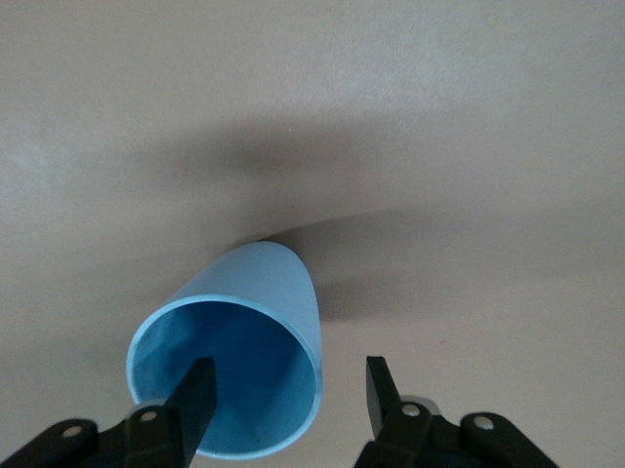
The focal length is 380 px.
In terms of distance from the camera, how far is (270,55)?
215 mm

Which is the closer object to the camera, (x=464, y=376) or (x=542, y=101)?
(x=542, y=101)

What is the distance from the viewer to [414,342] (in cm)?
26.4

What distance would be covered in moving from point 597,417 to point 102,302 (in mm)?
368

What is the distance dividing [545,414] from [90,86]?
0.381m

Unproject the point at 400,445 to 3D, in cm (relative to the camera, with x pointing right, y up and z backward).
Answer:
(2.1, -5.2, -9.3)

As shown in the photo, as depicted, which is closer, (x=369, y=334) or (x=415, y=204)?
(x=415, y=204)

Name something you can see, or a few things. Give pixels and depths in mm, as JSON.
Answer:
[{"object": "cup", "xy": [243, 322], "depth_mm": 251}]

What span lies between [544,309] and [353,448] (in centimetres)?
17.5

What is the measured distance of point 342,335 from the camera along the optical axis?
0.871 feet

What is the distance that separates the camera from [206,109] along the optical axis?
22.6 cm

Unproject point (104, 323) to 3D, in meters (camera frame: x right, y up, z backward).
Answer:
(-0.152, -0.063, -0.271)

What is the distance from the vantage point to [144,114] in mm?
228

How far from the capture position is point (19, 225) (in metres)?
0.252

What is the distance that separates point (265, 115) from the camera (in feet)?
0.739

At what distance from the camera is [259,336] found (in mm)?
241

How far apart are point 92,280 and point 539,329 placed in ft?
1.020

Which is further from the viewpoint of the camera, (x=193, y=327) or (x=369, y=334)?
(x=369, y=334)
